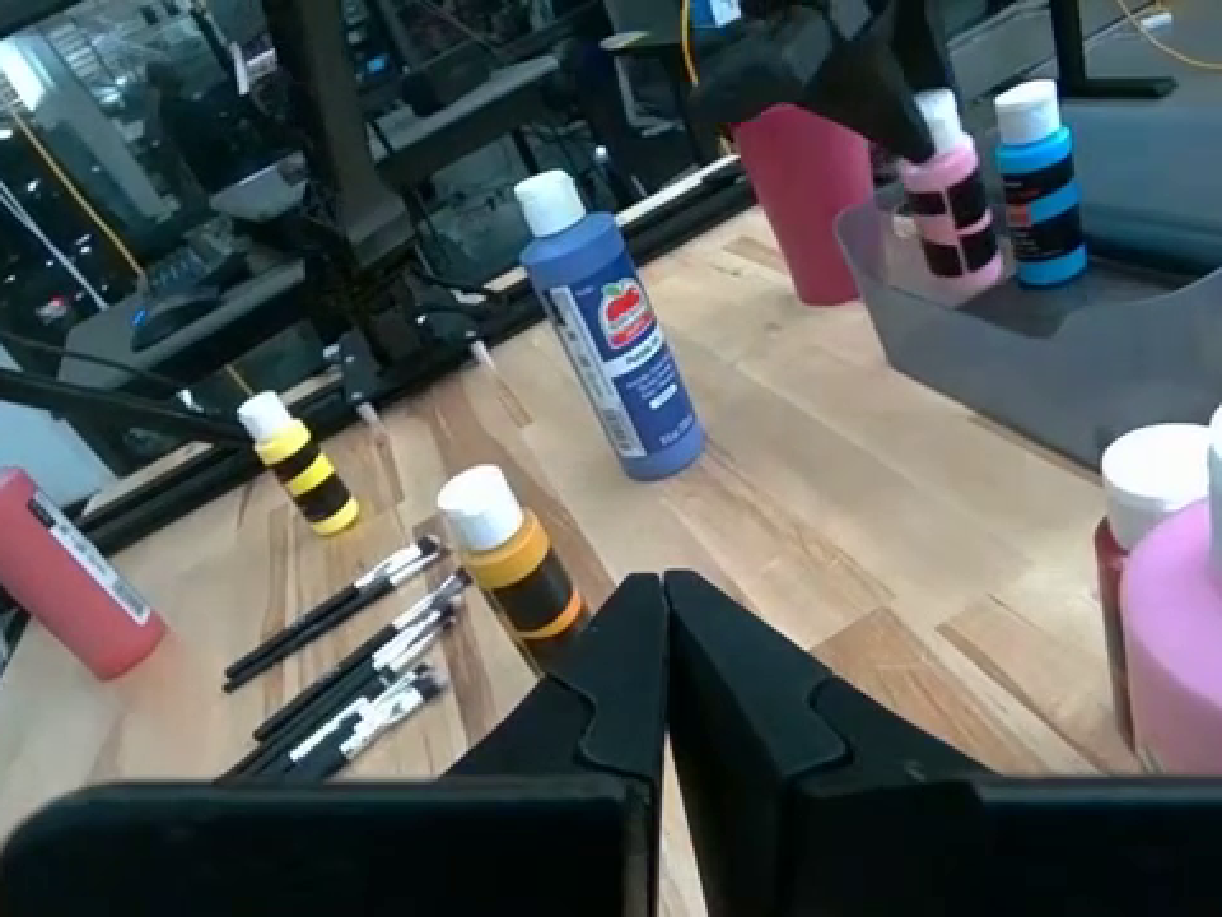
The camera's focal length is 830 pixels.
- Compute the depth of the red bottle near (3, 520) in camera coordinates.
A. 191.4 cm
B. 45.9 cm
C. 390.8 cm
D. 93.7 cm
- B
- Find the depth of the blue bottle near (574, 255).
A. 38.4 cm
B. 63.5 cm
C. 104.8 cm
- A
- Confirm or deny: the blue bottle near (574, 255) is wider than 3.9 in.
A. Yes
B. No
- B
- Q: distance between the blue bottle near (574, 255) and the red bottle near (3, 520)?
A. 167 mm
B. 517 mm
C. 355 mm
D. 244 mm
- C
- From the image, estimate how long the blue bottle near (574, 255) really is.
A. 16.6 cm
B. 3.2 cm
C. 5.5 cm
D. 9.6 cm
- A
